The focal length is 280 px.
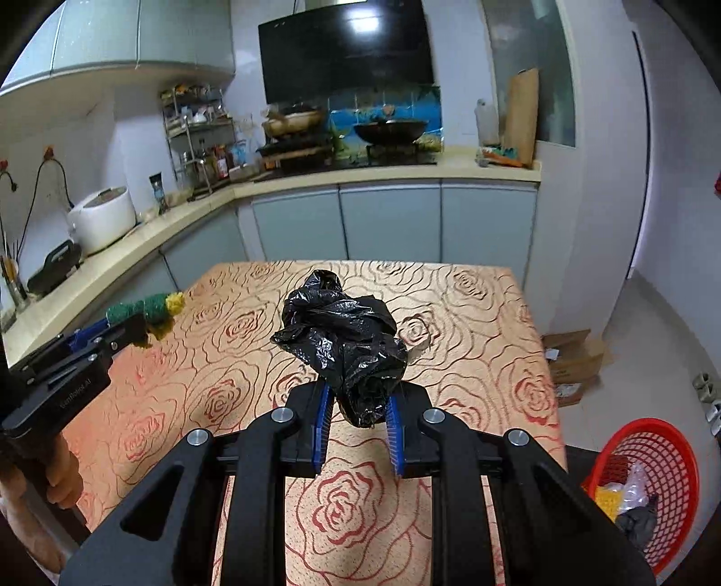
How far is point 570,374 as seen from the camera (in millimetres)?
731

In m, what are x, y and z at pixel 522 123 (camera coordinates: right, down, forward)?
(0.619, -0.652, 0.759)

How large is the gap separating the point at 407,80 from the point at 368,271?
1144 mm

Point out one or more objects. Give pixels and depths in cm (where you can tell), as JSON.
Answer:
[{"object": "crumpled black plastic bag", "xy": [347, 343], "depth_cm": 10.3}, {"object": "sponge", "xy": [149, 311], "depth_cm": 16.9}, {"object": "table", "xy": [473, 316], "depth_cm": 36.1}, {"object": "red mesh basket", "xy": [663, 455]}]

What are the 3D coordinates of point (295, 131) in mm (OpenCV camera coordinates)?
(-266, -702, 1014)

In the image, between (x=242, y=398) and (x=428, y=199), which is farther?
(x=428, y=199)

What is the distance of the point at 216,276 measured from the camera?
0.57 metres

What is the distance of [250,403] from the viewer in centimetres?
27.9

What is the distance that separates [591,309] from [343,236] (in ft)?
3.27

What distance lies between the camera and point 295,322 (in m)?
0.11

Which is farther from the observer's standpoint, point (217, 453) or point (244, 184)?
point (244, 184)

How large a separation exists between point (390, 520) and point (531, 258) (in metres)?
1.09

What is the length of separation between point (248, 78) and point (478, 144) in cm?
132.9

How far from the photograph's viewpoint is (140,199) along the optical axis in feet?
2.76

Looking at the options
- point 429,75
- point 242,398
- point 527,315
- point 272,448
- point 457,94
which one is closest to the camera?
point 272,448

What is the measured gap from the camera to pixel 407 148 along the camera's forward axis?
1079 mm

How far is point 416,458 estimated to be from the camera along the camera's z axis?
0.214 feet

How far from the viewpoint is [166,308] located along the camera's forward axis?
17.5 centimetres
